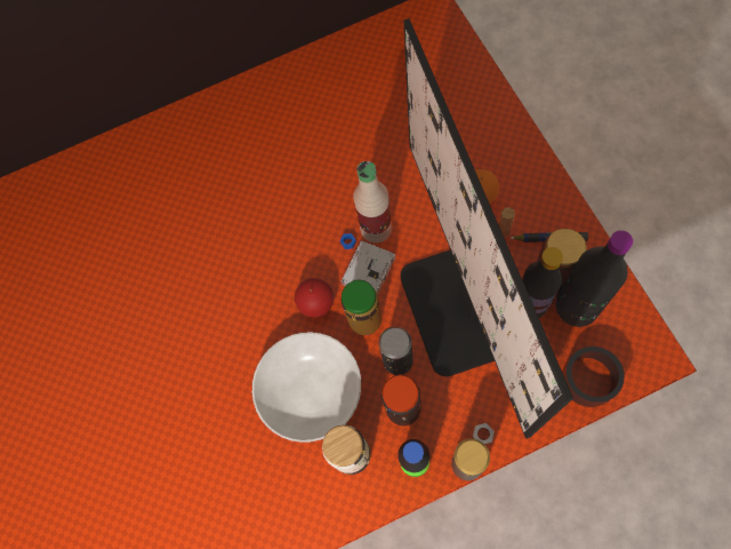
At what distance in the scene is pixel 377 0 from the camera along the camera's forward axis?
146.0 centimetres

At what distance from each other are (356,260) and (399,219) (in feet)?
0.400

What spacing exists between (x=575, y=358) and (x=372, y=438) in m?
0.365

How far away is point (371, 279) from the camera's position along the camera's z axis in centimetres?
126.5

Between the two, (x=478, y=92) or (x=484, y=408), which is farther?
(x=478, y=92)

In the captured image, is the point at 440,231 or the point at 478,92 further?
the point at 478,92

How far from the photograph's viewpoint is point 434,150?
0.987 metres

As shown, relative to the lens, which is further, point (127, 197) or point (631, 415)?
point (631, 415)

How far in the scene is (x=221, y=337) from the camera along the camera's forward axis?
1.276m

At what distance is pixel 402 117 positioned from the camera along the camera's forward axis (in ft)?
4.604

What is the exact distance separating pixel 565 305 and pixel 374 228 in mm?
357

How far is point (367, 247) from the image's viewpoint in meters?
1.287

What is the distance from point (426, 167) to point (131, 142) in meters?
0.675

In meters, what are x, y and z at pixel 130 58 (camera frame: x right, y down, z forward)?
(-0.439, -0.403, 1.308)

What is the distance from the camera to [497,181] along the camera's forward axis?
50.53 inches

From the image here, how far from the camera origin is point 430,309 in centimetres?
125.1

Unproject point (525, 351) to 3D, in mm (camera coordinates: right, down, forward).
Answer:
(191, 92, 833)

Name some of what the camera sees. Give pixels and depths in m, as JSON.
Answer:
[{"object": "can", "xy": [396, 350], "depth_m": 1.103}, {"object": "jar", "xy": [361, 307], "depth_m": 1.126}, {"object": "bottle", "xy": [594, 280], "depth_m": 1.043}]
